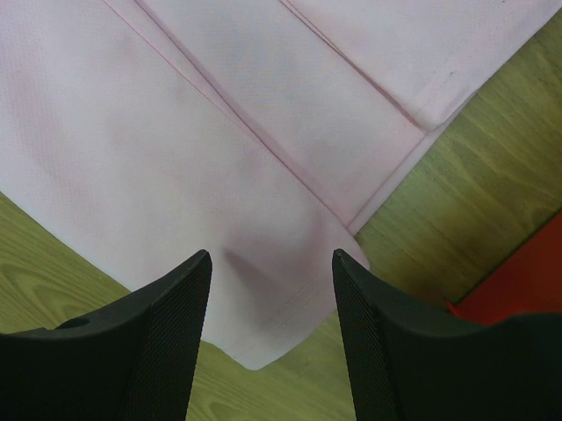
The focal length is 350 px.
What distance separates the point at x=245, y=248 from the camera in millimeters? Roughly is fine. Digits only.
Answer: 177
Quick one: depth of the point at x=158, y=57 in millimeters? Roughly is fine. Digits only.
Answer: 155
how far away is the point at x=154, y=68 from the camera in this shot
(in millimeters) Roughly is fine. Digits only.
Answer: 155
